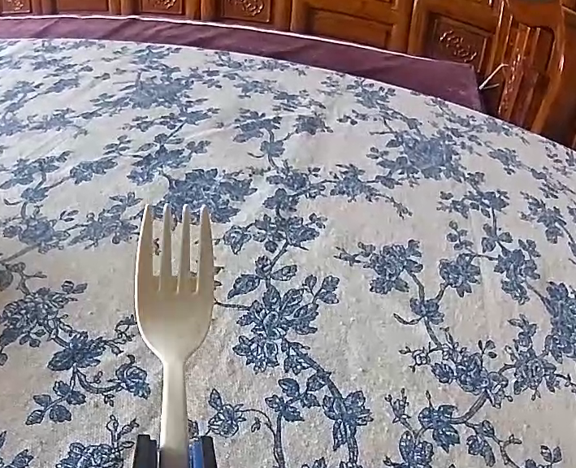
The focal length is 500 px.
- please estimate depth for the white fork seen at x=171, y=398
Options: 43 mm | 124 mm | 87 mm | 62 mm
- 124 mm
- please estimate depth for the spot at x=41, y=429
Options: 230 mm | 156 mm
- 156 mm
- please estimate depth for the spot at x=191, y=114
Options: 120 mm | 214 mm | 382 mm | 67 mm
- 382 mm
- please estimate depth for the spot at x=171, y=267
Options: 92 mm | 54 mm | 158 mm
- 158 mm
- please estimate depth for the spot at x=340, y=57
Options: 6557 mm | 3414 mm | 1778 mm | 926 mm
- 926 mm
